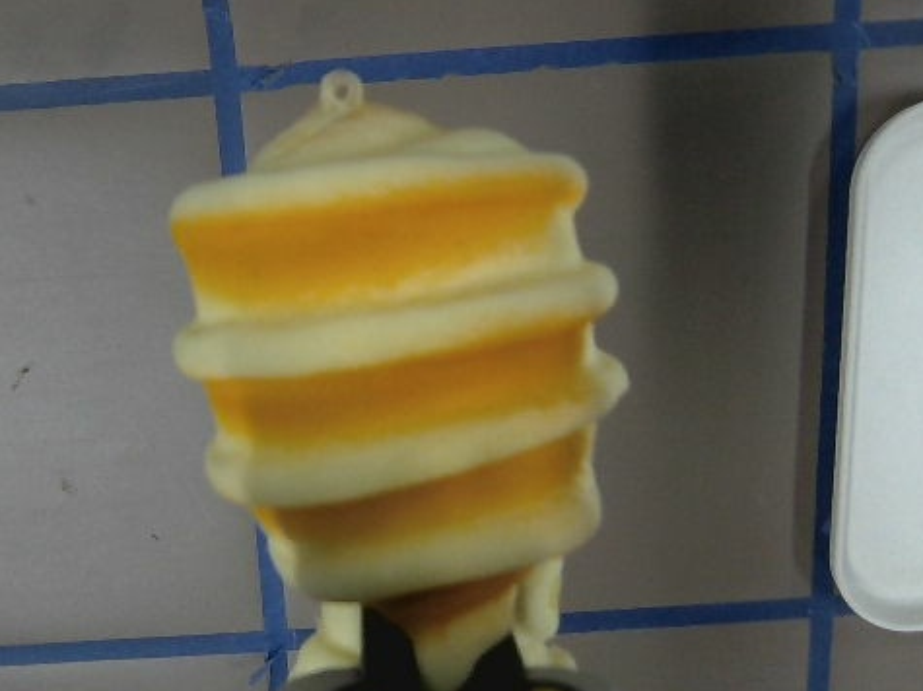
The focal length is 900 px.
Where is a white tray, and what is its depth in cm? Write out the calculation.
Pixel: (908, 427)
Opposite edges: (905, 111), (905, 629)
Span in pixels = 629 − 111 = 518 px
Real span ≈ 22.0 cm
Depth = focal length × real span / span in pixels = 900 × 22.0 / 518 = 38.2 cm
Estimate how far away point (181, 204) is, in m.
0.124
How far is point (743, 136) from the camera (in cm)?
35.2
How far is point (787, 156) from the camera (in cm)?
35.4
